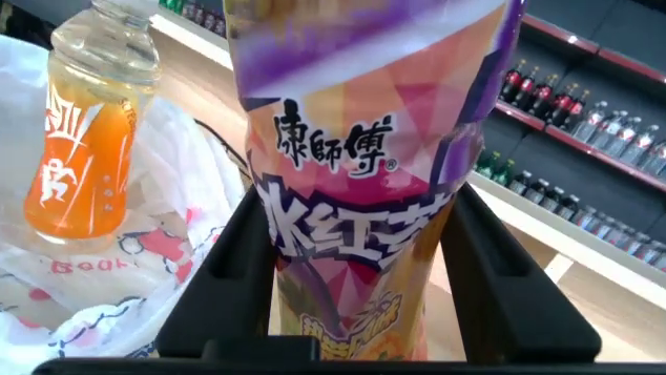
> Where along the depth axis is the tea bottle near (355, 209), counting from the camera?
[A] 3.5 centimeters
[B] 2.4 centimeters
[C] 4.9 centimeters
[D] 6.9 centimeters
D
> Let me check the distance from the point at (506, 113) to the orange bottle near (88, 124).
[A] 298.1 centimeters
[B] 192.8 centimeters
B
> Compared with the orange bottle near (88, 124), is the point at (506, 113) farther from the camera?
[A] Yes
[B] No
A
